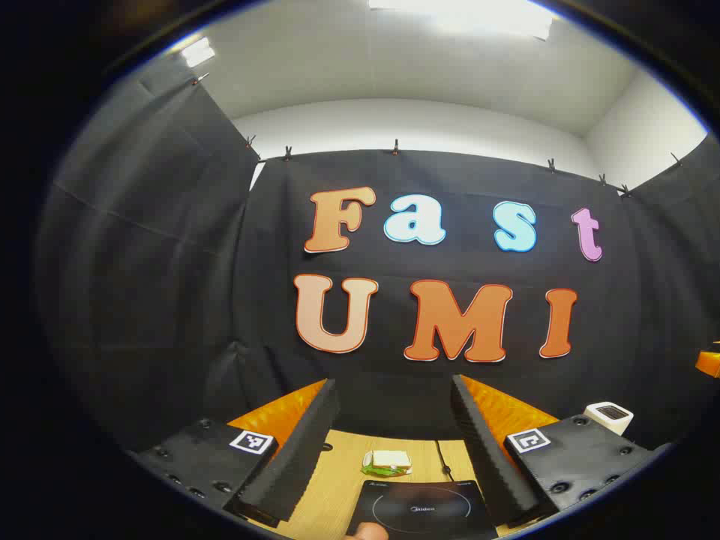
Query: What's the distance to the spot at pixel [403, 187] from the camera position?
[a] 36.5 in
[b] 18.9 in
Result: [a] 36.5 in
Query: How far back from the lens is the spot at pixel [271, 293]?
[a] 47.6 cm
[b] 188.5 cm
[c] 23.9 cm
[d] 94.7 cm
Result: [d] 94.7 cm
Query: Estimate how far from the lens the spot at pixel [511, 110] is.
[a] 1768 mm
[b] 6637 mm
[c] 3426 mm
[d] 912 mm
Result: [a] 1768 mm
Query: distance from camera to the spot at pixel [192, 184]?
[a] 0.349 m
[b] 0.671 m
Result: [b] 0.671 m
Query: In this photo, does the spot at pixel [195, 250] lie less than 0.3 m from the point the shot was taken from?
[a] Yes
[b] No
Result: [b] No
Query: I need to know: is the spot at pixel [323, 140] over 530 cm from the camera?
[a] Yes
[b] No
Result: [b] No
